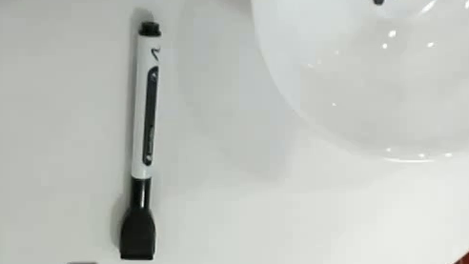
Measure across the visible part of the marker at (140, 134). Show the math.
Actual span ≈ 12.2 cm
Endpoints: (136, 260), (144, 21)
Span in pixels = √((144 − 136)² + (260 − 21)²) = 239 px
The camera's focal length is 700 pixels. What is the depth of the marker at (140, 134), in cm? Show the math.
Depth = focal length × actual span / span in pixels = 700 × 12.2 / 239 = 35.7 cm
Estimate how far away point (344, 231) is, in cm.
38.2
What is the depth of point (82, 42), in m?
0.32
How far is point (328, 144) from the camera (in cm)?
35.7
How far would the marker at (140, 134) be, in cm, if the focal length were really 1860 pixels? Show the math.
Depth = focal length × actual span / span in pixels = 1860 × 12.2 / 239 = 94.9 cm
